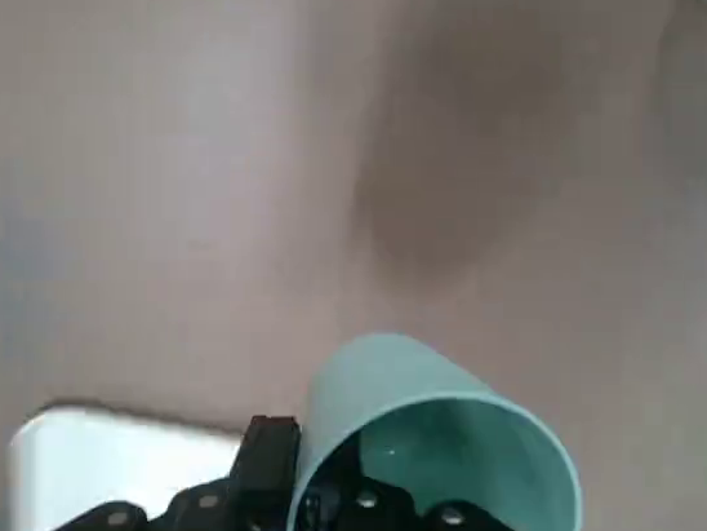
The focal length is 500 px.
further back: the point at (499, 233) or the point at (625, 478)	the point at (625, 478)
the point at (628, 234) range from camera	11.4 inches
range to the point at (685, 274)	11.9 inches
